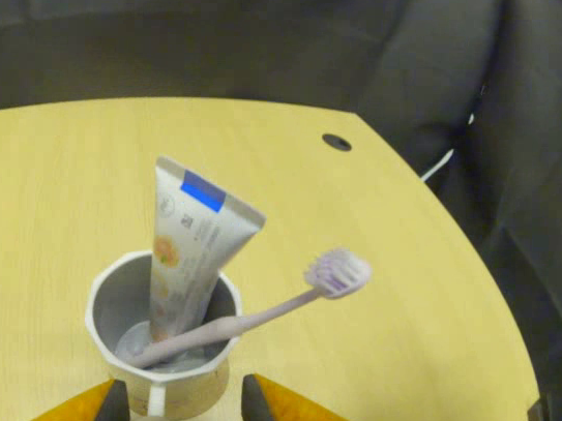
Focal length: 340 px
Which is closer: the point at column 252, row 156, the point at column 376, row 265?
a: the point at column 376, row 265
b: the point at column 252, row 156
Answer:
a
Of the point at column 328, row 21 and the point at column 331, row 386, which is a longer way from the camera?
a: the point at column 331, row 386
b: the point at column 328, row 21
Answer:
b
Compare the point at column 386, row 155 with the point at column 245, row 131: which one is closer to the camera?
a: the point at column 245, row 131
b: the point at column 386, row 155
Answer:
a
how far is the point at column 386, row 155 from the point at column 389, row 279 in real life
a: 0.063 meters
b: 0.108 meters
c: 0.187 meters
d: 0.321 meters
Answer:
d
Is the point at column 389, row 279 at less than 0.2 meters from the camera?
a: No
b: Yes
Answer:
a
